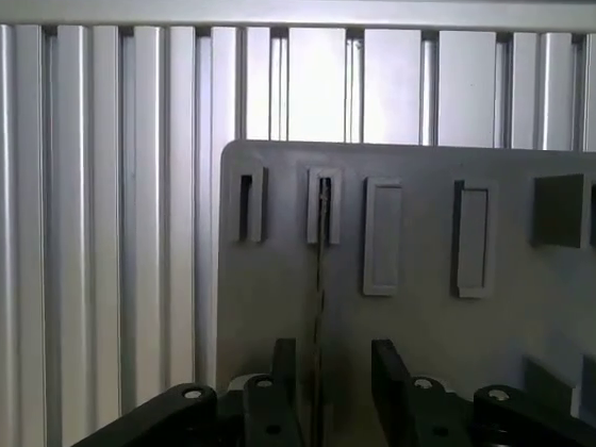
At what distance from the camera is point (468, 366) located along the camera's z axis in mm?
215

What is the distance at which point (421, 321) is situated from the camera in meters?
0.214

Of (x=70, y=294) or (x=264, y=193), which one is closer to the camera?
(x=264, y=193)

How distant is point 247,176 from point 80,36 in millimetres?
122

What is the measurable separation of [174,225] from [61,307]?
7.5 cm

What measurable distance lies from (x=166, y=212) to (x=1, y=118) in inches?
3.94

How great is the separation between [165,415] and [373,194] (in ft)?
0.470

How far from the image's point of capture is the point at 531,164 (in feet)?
0.697

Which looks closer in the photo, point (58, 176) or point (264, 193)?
point (264, 193)

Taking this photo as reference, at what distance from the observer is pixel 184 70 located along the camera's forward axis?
0.220m

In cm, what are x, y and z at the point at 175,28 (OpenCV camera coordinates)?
(-6.4, -10.3, 21.9)

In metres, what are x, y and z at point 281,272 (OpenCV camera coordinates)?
(-0.008, 0.025, 0.214)

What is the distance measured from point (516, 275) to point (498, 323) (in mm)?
26

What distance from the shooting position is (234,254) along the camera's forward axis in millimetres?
214

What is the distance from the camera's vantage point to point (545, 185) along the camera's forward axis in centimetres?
20.4

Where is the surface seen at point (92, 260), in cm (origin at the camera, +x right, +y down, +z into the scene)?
(-11.0, 2.0, 22.3)

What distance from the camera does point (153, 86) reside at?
22.0 centimetres

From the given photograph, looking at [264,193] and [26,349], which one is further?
[26,349]

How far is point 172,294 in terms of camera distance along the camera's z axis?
0.734 ft

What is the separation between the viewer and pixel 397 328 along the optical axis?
21.4cm

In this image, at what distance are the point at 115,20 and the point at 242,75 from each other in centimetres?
7.2
